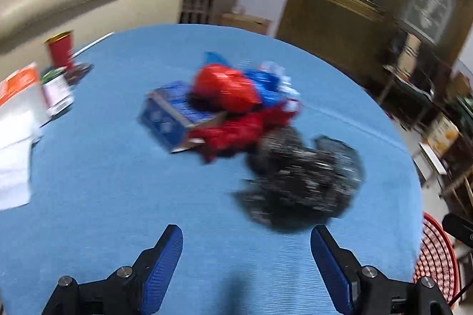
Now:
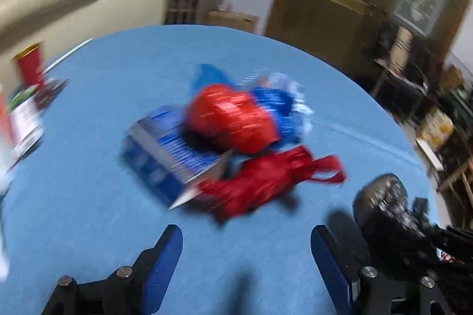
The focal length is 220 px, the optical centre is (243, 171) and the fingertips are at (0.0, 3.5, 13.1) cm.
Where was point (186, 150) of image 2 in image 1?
[190, 110]
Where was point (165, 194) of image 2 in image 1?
[170, 142]
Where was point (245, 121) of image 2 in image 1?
[233, 87]
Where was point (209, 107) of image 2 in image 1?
[206, 76]
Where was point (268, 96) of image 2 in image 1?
[256, 75]
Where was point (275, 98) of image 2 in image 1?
[262, 77]
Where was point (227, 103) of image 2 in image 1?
[221, 74]
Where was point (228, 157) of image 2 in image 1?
[222, 117]
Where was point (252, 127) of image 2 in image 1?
[238, 91]
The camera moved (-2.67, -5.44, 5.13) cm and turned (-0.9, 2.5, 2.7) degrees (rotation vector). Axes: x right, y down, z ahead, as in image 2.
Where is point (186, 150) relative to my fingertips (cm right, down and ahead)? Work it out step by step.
Match in image 1: (190, 110)
Lens distortion: too large to triangulate
Estimated depth ≈ 18.6 cm
Right of the camera ≈ -5.0 cm
Down from the camera ≈ -1.7 cm
From the fingertips = (right, down, depth) - fingertips = (-5.0, -1.7, 18.6) - (0.0, 3.5, 13.1) = (-5.0, -5.2, 5.5) cm
Would closing now pinch that exact spot? no
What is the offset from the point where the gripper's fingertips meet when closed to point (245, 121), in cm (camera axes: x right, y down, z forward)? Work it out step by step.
Match in image 1: (233, 87)
Lens distortion: too large to triangulate
Estimated depth ≈ 17.4 cm
Right of the camera = (x - centre x) * depth / focal length = (245 - 243) * 17.4 / 220 = 0.2 cm
Down from the camera = (y - centre y) * depth / focal length = (121 - 171) * 17.4 / 220 = -4.0 cm
From the fingertips = (right, down, depth) - fingertips = (0.2, -4.0, 17.4) - (0.0, 3.5, 13.1) = (0.2, -7.5, 4.3) cm
Would closing now pinch that exact spot? no
